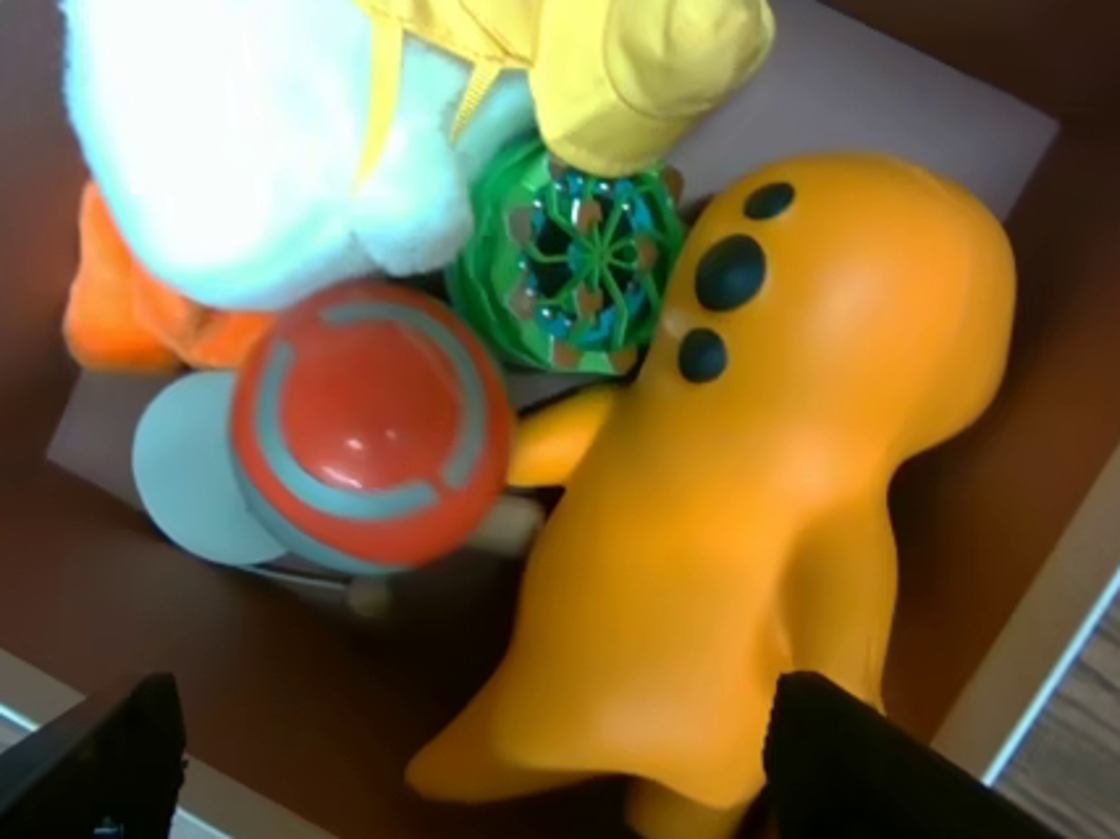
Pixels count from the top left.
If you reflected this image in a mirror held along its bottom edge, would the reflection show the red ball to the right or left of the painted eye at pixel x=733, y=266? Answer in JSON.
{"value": "left"}

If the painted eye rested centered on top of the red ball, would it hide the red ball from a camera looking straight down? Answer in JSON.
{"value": "no"}

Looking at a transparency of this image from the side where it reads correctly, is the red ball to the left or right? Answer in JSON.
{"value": "left"}

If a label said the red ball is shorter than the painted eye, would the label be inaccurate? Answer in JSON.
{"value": "yes"}

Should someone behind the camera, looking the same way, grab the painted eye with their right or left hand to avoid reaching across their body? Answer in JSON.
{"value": "right"}

